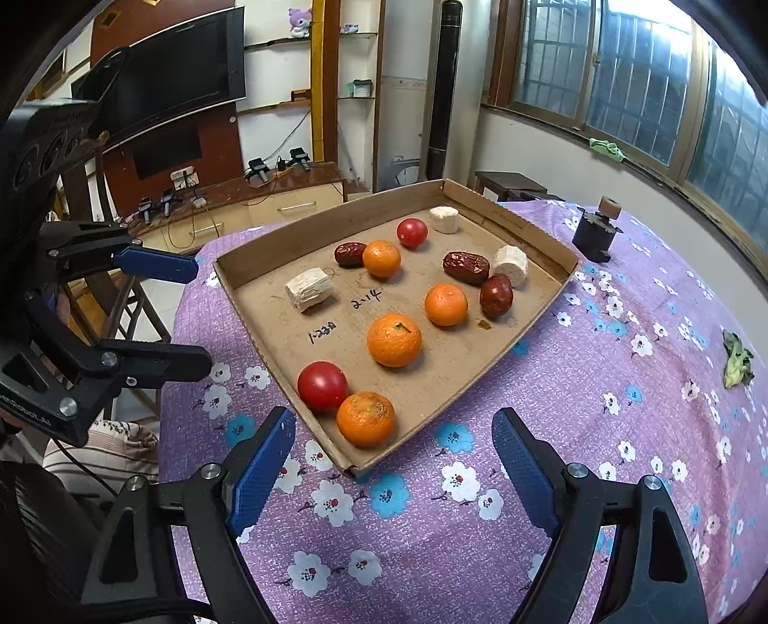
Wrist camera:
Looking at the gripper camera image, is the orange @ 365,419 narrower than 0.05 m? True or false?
true

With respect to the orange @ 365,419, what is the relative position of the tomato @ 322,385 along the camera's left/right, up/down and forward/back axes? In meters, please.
left by 0.025 m, up by 0.016 m, forward by 0.010 m

